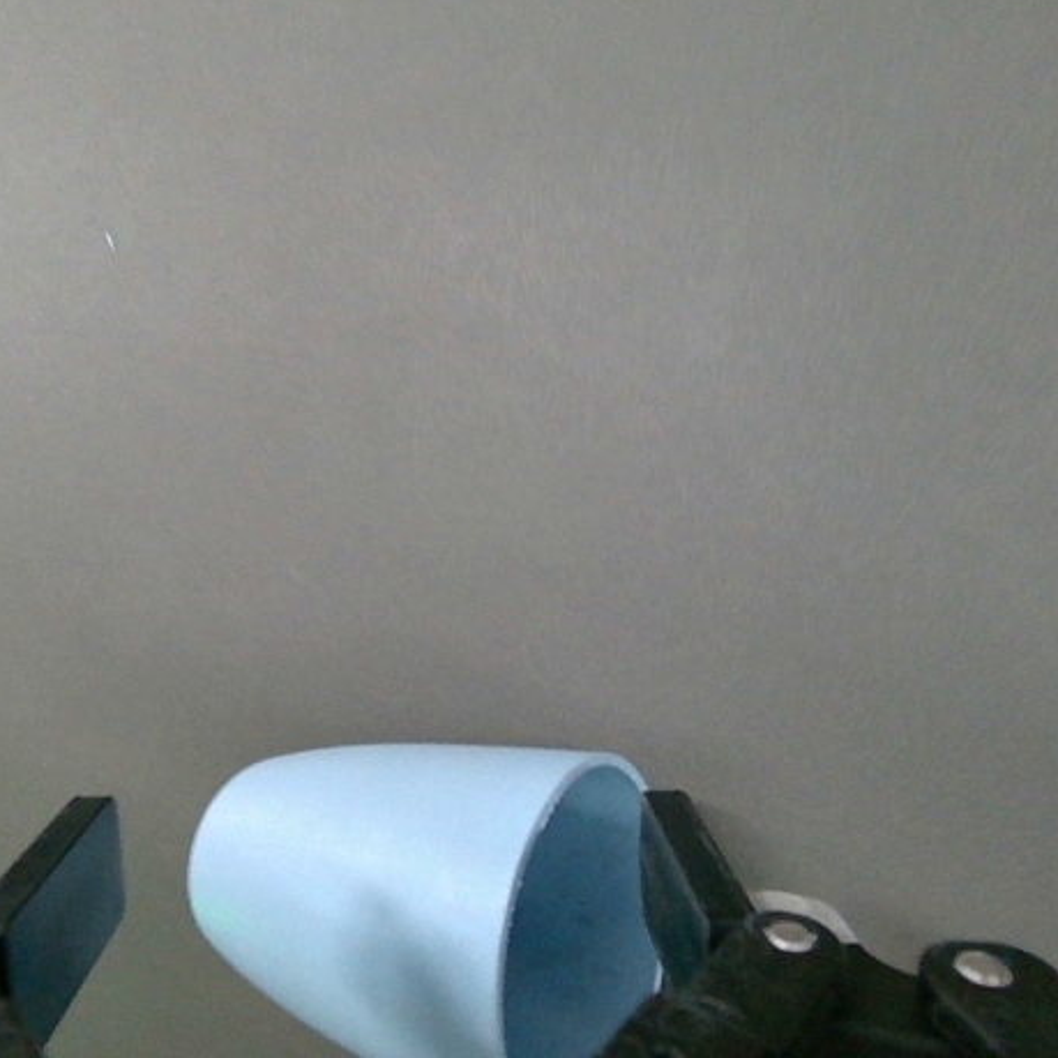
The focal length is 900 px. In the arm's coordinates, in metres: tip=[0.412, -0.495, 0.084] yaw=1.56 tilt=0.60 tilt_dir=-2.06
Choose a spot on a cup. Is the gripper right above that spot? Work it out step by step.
Cup: pixel (390, 886)
Spot straight below the gripper: (435, 836)
Error right in the image ≈ -0.009 m
Error up in the image ≈ -0.009 m
Image right, in the arm's axes = (cos(yaw), sin(yaw)) = (cos(1.56), sin(1.56)) = (0.011, 1.000)
Image up, in the arm's axes = (-sin(yaw), cos(yaw)) = (-1.000, 0.011)
Move = error right × image right + error up × image up = -0.009 × (0.011, 1.000) + (-0.009) × (-1.000, 0.011) = (0.009, -0.009) m
Target = tip + move = (0.412, -0.495) + (0.009, -0.009) = (0.421, -0.504) m
Length of the move = √(0.009² + (-0.009)²) = 0.013 m
Lined up (within 0.02 m)? 0.013 < 0.02, so yes
